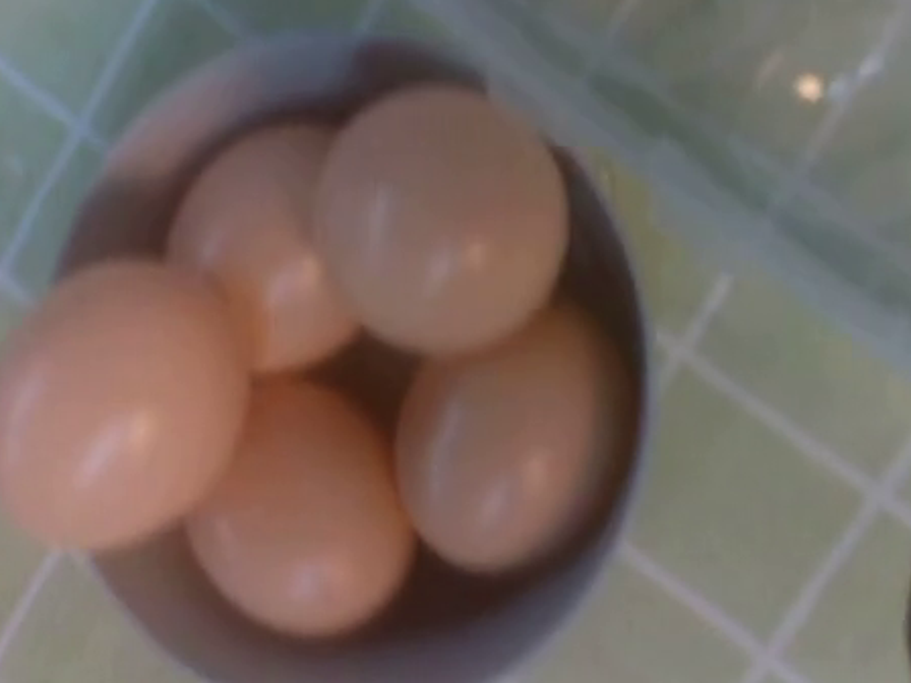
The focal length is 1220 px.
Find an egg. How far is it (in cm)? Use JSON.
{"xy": [114, 409], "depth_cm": 20.3}
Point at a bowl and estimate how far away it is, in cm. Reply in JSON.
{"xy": [458, 629], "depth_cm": 23.2}
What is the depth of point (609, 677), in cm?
25.8
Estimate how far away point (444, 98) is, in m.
0.207
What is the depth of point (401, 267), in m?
0.200
